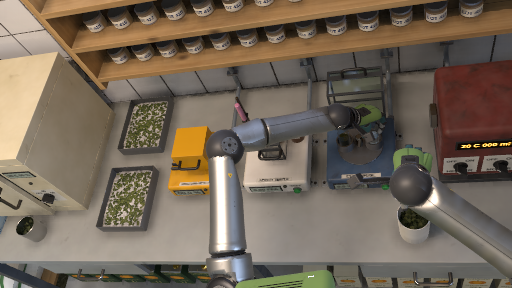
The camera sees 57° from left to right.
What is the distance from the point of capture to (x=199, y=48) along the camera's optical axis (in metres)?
1.52

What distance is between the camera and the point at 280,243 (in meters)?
1.51

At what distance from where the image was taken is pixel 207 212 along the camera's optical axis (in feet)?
5.39

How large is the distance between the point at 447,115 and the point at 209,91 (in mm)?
968

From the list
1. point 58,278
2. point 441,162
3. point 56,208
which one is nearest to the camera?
point 441,162

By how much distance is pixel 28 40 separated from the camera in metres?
1.76

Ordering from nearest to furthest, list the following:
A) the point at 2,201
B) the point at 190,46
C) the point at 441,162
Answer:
the point at 441,162, the point at 190,46, the point at 2,201

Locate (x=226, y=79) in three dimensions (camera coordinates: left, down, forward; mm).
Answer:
(115, -251, 1848)

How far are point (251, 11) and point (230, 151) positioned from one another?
45.2cm

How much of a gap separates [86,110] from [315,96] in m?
0.88

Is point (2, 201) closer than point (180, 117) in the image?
Yes

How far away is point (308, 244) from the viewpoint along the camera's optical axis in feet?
4.86

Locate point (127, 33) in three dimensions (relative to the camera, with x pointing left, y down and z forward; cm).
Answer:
(39.5, -33.9, 145.7)

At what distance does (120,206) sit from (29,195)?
32.3 cm

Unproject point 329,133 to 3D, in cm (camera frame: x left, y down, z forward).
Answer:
(-24.6, -3.5, 158.9)

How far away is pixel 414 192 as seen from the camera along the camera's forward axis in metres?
0.81

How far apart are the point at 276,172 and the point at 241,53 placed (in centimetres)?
40.3

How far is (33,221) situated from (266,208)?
2.904ft

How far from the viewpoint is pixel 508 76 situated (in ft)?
4.22

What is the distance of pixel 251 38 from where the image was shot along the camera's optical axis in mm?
1458

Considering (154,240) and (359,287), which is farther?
(359,287)

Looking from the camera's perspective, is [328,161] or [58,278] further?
[58,278]

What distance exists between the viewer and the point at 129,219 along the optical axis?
168.4cm
